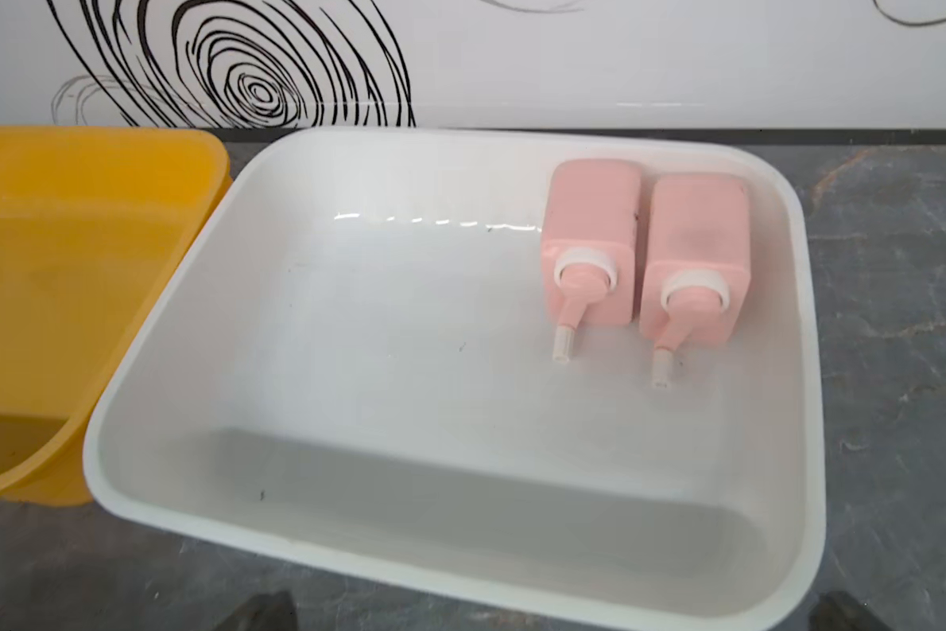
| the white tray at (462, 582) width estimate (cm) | 25.0 |
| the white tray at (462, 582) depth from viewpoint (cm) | 21.3 |
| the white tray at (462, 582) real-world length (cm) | 35.4 |
